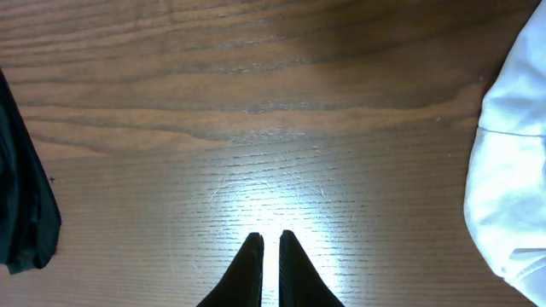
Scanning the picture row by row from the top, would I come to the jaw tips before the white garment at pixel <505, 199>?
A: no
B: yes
A
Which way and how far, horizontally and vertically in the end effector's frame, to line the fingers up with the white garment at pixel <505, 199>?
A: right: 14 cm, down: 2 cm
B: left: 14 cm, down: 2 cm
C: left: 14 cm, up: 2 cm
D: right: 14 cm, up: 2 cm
A
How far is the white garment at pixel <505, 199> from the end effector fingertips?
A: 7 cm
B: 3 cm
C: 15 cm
C
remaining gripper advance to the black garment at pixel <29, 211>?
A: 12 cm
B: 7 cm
A
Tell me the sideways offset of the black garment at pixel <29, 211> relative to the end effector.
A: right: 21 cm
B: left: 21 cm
B
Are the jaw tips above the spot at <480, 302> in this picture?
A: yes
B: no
A
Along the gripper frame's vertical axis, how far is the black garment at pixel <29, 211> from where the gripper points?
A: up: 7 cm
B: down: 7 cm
B
